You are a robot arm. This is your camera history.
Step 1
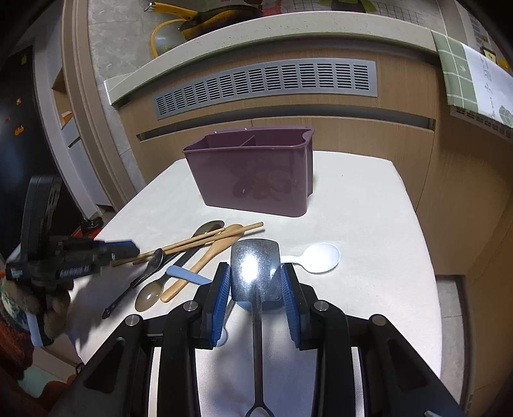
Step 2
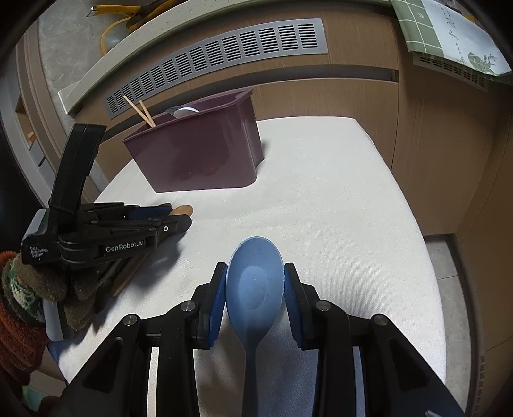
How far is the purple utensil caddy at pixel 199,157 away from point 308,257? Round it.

17 centimetres.

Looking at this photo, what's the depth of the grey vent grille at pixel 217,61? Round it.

31 centimetres.

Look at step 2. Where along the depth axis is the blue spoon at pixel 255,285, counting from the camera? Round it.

10 centimetres.

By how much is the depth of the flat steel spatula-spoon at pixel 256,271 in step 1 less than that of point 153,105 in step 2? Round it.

27 centimetres.

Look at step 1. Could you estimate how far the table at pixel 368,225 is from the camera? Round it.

23 centimetres.

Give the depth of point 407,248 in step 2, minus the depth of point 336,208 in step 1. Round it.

-14 centimetres.

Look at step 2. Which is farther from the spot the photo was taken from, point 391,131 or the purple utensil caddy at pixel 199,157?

Point 391,131.

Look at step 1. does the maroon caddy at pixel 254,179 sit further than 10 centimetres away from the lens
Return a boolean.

True

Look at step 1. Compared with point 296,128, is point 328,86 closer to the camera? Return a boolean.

False

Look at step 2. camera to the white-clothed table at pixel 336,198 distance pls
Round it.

19 centimetres.

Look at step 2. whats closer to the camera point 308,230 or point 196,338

Point 196,338.

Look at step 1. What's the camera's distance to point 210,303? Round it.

8 centimetres.

